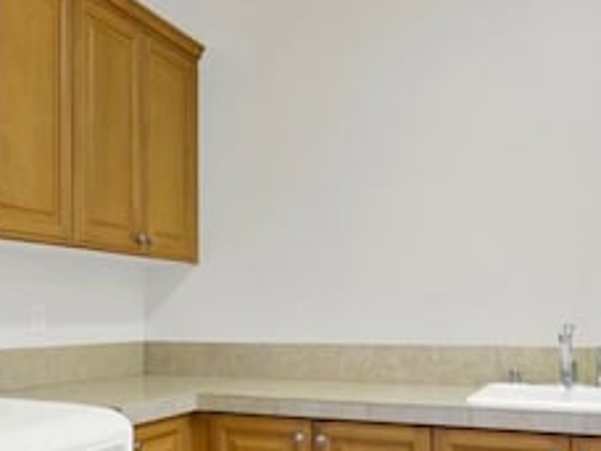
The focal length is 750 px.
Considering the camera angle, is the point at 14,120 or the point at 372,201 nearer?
the point at 14,120

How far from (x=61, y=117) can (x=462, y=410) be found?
5.14 ft

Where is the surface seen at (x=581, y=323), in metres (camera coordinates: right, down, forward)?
(0.96, 0.35, 2.73)

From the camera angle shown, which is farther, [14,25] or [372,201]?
[372,201]

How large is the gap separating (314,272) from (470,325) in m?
0.65

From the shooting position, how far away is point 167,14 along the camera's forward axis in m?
3.50

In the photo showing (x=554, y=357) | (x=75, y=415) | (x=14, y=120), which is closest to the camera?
(x=75, y=415)

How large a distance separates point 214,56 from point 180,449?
1.75 meters

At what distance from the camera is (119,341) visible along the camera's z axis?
3178mm

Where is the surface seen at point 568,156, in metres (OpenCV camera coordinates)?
(0.92, -0.22, 2.83)

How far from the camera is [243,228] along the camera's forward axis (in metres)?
3.25

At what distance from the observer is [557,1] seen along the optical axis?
2908 mm

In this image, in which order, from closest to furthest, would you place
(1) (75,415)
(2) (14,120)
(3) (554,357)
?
1. (1) (75,415)
2. (2) (14,120)
3. (3) (554,357)

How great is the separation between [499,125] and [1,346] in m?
1.97

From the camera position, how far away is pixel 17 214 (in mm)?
2232

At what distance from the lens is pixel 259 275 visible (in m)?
3.19

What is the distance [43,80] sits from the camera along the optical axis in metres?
2.39

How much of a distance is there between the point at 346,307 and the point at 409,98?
2.74 feet

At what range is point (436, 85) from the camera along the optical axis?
303 centimetres

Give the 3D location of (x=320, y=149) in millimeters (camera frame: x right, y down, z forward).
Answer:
(64, -295, 3170)

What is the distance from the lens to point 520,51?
2934mm

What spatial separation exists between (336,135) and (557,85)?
0.82 meters

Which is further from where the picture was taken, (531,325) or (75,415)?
(531,325)
